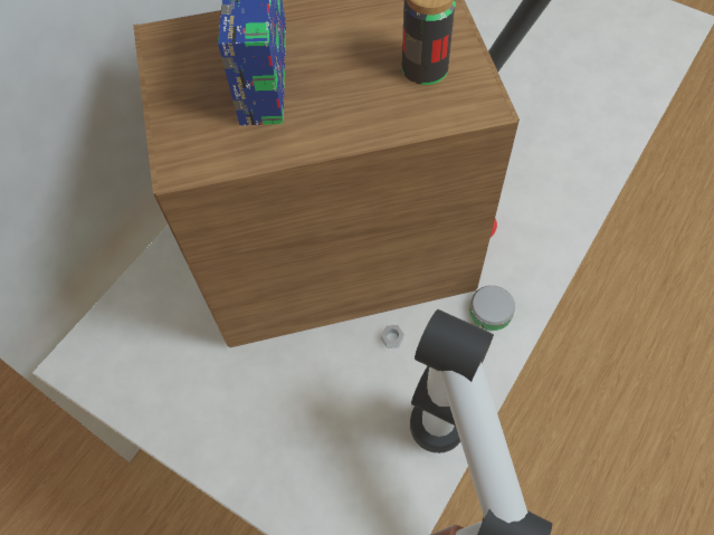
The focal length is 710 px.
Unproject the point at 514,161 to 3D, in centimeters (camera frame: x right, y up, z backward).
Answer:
(34.8, 23.4, -155.0)

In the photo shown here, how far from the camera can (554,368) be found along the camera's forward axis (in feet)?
6.941

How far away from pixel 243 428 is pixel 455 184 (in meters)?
0.584

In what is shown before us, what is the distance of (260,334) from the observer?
4.376 feet

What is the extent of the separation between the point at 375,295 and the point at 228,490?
16.82 inches

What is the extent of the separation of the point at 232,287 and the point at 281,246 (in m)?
0.130

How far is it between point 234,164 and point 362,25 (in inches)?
12.25

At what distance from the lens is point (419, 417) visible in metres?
1.236

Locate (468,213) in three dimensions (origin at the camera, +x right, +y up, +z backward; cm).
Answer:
(18.1, 8.7, -113.8)

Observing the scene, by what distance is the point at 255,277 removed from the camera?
45.34 inches

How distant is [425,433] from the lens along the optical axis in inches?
48.08

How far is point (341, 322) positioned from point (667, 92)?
3.143 ft

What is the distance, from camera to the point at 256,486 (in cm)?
122.3

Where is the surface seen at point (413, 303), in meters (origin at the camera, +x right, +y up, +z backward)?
(0.111, -0.070, -1.376)

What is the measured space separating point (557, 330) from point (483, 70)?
4.382 ft

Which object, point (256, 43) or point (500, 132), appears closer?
point (256, 43)

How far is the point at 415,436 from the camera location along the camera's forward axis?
4.019 feet

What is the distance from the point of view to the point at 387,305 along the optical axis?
1356mm

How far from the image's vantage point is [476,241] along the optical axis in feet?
4.014
